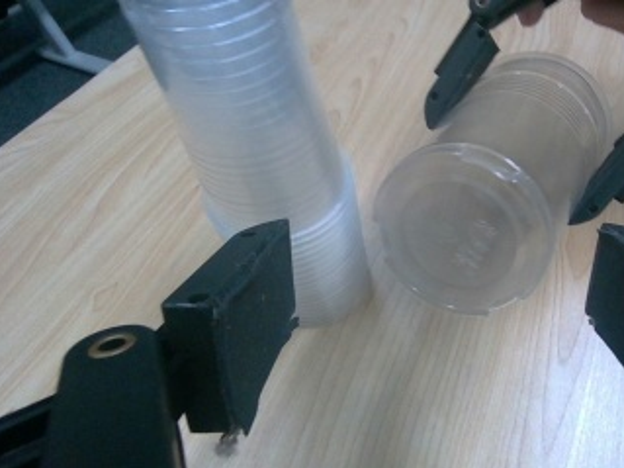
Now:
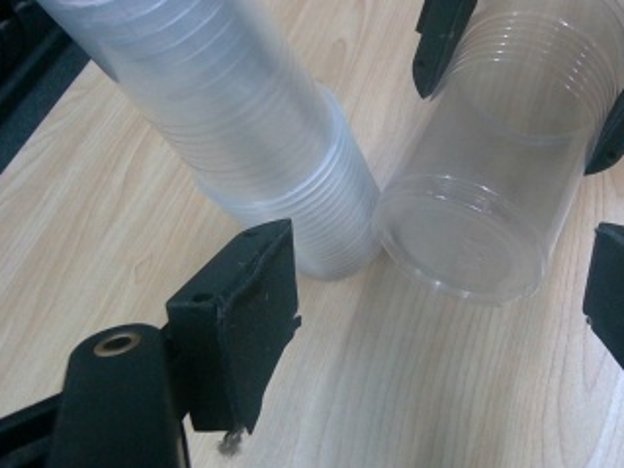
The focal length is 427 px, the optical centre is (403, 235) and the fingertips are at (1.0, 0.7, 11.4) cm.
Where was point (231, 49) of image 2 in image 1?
[275, 78]
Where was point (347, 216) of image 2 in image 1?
[334, 269]
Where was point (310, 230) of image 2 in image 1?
[301, 273]
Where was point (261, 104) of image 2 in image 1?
[287, 144]
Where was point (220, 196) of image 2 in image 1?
[222, 224]
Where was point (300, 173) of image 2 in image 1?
[304, 220]
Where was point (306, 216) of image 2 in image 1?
[300, 260]
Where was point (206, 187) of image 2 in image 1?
[211, 212]
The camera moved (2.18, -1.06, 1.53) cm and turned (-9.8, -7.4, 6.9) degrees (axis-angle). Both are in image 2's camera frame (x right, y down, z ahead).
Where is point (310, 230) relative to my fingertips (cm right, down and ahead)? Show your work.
Match in image 1: (301, 273)
Lens distortion: small
With the camera's turn undone = (301, 273) rotated by (9.8, 7.4, -6.9) degrees = (359, 208)
Disparity in x = 359 - 310 = 49 px
Pixels from centre = 359 - 403 = -44 px
Depth = (focal length · move right - pixels from centre · move ahead) / disparity = (427 · 2.18 - (-44) · 1.53) / 49 = (930.86 - (-67.32)) / 49 = 998.18 / 49 = 20.4 cm
Right of the camera = (x - centre x) · depth / focal length = (310 - 403) · 20.4 / 427 = -4.4 cm
Down from the camera = (y - centre y) · depth / focal length = (230 - 235) · 20.4 / 427 = -0.2 cm
Offset = (right, down, depth) - fingertips = (-4.4, -0.2, 20.4) - (1.0, 0.7, 11.4) = (-5.4, -0.9, 9.0) cm
Between the fingers? no
